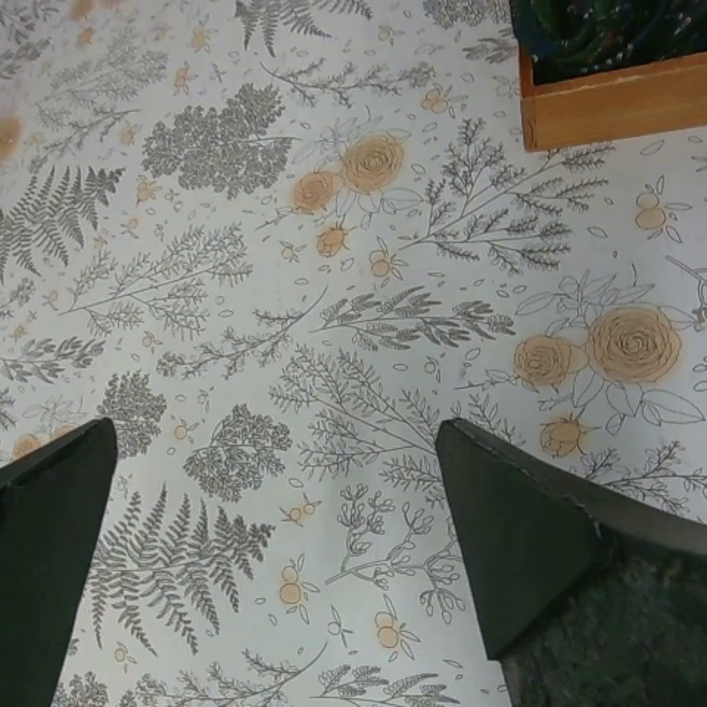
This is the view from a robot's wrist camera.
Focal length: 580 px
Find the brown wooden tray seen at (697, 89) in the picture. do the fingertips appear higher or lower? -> lower
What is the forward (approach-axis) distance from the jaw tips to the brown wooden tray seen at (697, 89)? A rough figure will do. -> 7 inches
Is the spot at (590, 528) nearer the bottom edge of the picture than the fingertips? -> yes
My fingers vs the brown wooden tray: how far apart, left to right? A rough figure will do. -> 8 inches right
